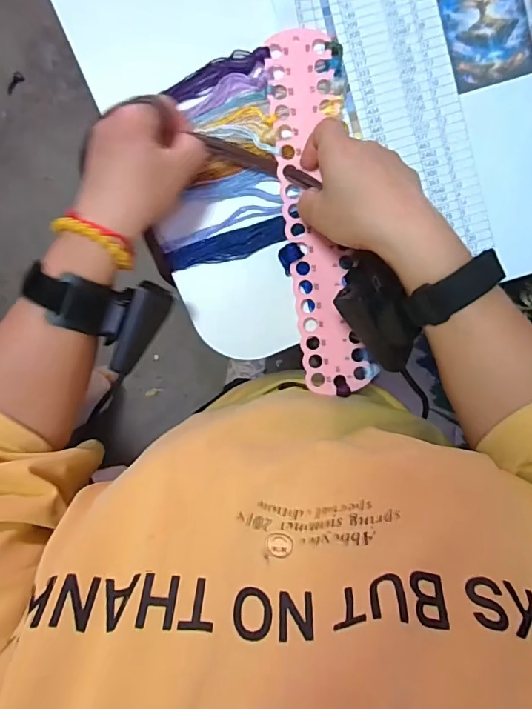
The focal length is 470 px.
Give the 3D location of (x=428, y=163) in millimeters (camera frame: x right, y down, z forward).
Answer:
(138, -162, 397)

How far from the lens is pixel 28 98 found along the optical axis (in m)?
1.313

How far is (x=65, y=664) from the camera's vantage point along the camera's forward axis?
0.177 metres

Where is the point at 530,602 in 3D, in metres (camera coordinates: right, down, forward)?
(0.113, 0.106, 0.201)

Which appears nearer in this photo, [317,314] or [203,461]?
[203,461]

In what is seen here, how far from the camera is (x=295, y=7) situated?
1.236 ft

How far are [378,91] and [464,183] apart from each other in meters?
0.105

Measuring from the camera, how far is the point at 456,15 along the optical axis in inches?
15.24

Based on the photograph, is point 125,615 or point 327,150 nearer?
point 125,615

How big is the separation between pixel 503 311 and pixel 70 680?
0.290m

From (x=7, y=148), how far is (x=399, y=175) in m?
1.393

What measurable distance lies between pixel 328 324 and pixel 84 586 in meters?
0.267

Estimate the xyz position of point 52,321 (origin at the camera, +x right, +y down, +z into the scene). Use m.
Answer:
(-0.140, -0.021, 0.309)

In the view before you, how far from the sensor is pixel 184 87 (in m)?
0.377

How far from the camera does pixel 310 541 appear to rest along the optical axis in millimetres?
233

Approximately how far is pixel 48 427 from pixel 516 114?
17.37 inches

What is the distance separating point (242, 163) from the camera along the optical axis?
38.3cm

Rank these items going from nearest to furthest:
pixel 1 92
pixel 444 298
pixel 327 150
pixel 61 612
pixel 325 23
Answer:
1. pixel 61 612
2. pixel 444 298
3. pixel 327 150
4. pixel 325 23
5. pixel 1 92

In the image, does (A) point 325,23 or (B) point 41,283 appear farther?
(A) point 325,23

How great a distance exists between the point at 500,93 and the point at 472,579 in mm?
382

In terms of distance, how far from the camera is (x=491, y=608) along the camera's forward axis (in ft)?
0.632

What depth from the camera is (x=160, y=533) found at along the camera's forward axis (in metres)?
0.220

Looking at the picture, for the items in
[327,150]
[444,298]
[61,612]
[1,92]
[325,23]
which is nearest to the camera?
[61,612]
